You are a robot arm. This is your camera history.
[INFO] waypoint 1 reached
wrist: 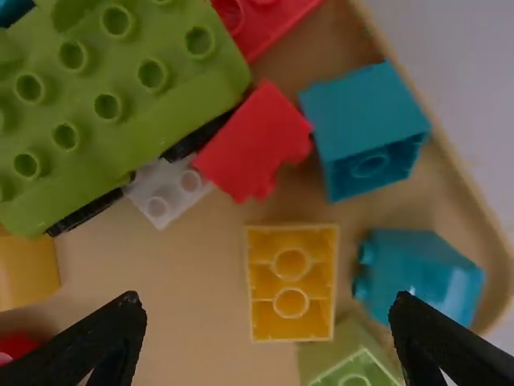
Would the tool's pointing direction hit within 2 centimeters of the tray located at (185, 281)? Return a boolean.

False

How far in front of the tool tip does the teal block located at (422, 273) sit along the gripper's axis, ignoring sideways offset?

1.6 centimeters

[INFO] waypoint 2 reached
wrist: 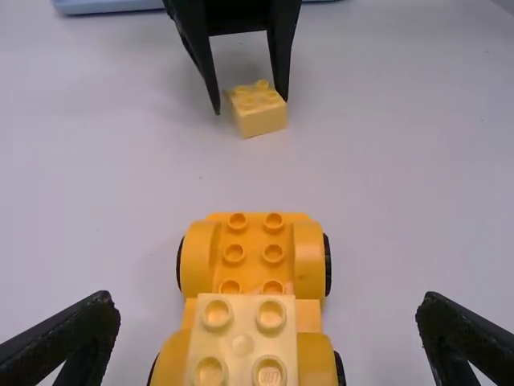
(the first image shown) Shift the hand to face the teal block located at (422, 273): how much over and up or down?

Right 5.5 centimeters and up 0.0 centimeters

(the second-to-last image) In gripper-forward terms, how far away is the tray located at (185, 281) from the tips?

3.8 centimeters

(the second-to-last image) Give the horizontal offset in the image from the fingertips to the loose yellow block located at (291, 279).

Right 0.9 centimeters

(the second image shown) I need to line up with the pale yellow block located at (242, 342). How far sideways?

Left 0.7 centimeters

